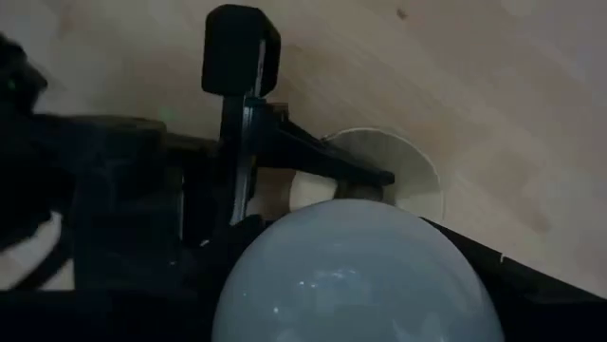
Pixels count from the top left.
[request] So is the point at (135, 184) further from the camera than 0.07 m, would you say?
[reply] yes
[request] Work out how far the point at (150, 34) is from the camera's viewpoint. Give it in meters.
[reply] 0.218 m
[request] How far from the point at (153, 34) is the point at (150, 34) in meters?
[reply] 0.002 m
